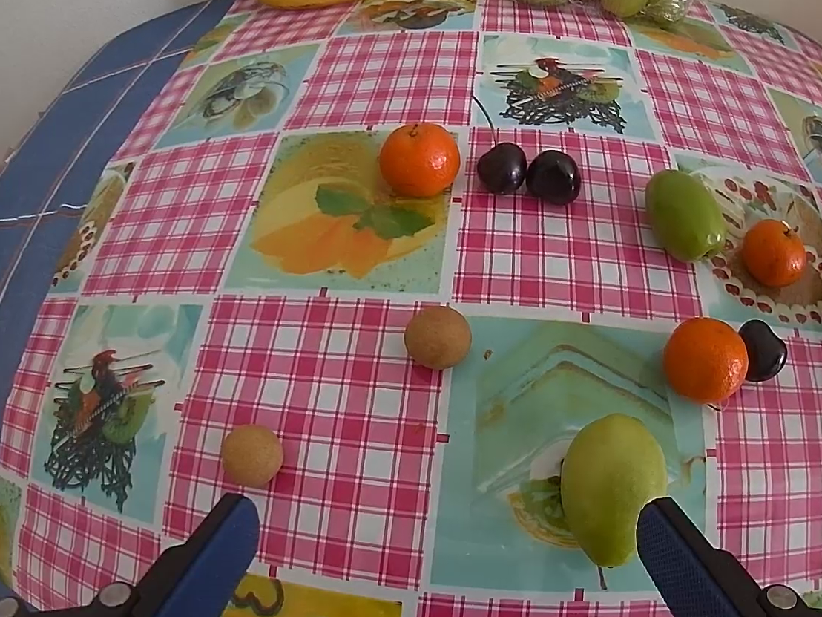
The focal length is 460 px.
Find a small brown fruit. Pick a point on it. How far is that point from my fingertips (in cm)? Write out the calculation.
Where the fingertips would meet: at (443, 483), depth ≈ 13.1 cm
Small brown fruit: at (438, 338), depth ≈ 17.8 cm
Forward = object depth − fingertip depth = 17.8 − 13.1 = 4.7 cm
Right of the fingertips ≈ -0.2 cm
Down from the fingertips ≈ -4.5 cm
Total distance = √(forward² + right² + down²) = √(4.7² + (-0.2)² + (-4.5)²) = 6.5 cm
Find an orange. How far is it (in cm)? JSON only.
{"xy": [705, 358], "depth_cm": 15.7}
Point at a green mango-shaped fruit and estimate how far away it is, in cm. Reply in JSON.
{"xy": [681, 208], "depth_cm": 18.3}
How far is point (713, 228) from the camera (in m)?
0.179
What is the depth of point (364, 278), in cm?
21.3
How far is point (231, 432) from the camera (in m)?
0.170
